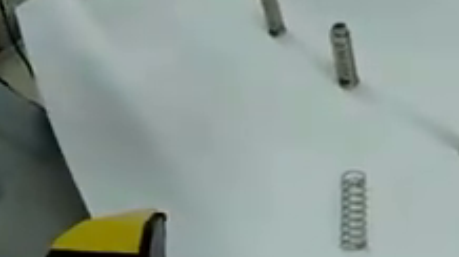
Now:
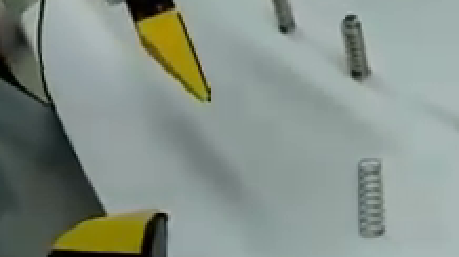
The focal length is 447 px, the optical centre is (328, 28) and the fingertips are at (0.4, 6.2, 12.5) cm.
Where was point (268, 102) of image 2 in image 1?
[256, 107]
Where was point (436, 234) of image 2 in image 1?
[424, 245]
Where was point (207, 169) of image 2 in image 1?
[193, 173]
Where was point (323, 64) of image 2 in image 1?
[311, 70]
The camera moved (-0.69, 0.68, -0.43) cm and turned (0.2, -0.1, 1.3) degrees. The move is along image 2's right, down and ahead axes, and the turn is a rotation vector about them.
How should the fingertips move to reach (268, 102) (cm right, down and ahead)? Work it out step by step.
In image 1: (256, 107)
Lens distortion: small
With the camera's turn undone = (256, 107) rotated by (-0.2, 0.1, -1.3) degrees = (259, 110)
Parallax in x = 259 - 268 = -9 px, too small to triangulate
Estimated depth ≈ 35.6 cm
Right of the camera ≈ -4.9 cm
Down from the camera ≈ 6.0 cm
Offset = (right, down, depth) - fingertips = (-4.9, 6.0, 35.6) - (0.4, 6.2, 12.5) = (-5.3, -0.2, 23.1) cm
Would the fingertips close on that exact spot? no
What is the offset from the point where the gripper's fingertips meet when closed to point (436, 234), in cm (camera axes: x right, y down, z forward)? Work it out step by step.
In image 1: (424, 245)
Lens distortion: too large to triangulate
Estimated depth ≈ 24.5 cm
Right of the camera ≈ 6.5 cm
Down from the camera ≈ 12.5 cm
Offset = (right, down, depth) - fingertips = (6.5, 12.5, 24.5) - (0.4, 6.2, 12.5) = (6.1, 6.3, 12.0) cm
Would the fingertips close on that exact spot? no
